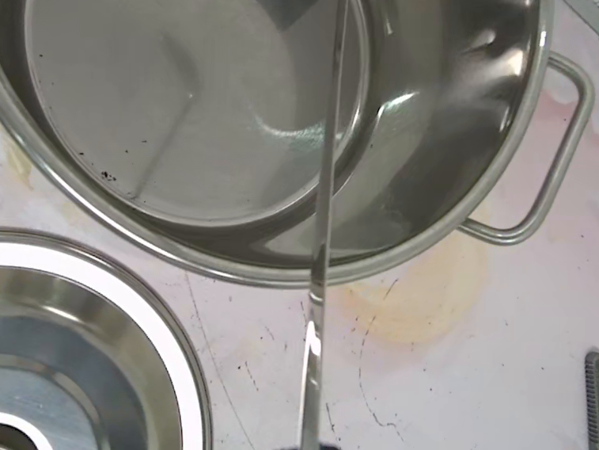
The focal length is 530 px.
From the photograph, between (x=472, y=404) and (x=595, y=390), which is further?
(x=595, y=390)

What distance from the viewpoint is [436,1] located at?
324mm

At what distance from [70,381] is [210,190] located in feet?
0.45

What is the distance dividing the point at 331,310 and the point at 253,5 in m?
0.22

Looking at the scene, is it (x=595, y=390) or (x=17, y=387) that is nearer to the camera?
(x=17, y=387)

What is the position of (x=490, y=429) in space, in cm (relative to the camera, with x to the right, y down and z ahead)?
(15.9, 15.7, 46.2)

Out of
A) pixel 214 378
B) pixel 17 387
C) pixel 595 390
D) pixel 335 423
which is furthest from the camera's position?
pixel 595 390

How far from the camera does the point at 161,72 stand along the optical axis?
0.35 metres

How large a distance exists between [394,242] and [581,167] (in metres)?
0.35

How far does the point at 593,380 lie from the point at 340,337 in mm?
256

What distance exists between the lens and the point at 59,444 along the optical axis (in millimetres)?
323

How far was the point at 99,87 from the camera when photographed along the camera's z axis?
0.33 meters

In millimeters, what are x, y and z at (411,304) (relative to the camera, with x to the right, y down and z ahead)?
(88, 57, 429)

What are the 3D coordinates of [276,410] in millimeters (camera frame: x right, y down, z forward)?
(-16, 120, 390)

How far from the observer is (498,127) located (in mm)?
258

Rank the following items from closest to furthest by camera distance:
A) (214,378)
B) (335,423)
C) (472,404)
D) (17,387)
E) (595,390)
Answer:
(17,387) → (214,378) → (335,423) → (472,404) → (595,390)

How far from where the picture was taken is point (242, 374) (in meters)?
0.38

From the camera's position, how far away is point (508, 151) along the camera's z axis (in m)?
0.25

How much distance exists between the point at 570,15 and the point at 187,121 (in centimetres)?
37.9

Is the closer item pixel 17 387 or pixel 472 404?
pixel 17 387

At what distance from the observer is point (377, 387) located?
420mm

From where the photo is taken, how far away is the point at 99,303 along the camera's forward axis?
0.34m

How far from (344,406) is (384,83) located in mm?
226
